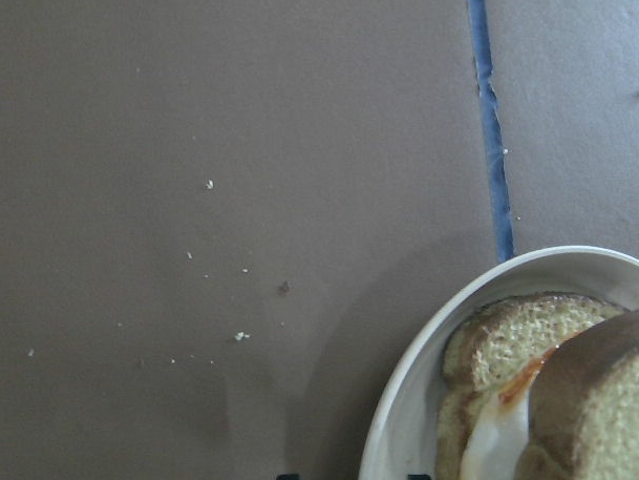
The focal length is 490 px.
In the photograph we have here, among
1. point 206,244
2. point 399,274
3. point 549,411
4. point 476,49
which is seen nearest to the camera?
point 549,411

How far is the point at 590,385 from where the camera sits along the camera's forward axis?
0.14m

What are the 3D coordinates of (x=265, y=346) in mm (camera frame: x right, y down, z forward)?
(-20, 40, 184)

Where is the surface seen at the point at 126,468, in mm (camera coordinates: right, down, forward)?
(-66, 78, 165)

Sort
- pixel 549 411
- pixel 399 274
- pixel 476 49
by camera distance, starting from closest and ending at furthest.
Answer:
1. pixel 549 411
2. pixel 399 274
3. pixel 476 49

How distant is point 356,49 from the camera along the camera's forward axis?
0.679 feet

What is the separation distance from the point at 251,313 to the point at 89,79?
10.1 centimetres

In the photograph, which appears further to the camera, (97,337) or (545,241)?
(545,241)

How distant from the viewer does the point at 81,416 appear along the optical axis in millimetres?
162

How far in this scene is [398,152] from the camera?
0.686ft

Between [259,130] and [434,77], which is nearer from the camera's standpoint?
[259,130]

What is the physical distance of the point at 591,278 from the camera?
0.21 metres

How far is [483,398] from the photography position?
0.18 metres

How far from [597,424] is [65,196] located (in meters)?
0.18

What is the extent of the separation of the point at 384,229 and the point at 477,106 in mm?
76

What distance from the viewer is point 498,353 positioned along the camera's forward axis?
187 mm

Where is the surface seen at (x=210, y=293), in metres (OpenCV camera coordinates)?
(-0.040, 0.020, 0.179)

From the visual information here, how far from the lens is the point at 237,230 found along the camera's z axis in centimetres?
18.4

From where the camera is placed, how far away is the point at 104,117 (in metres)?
0.17

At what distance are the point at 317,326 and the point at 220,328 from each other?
3.7cm

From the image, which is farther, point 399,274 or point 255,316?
point 399,274

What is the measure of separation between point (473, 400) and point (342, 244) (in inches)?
3.03

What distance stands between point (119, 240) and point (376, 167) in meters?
0.10
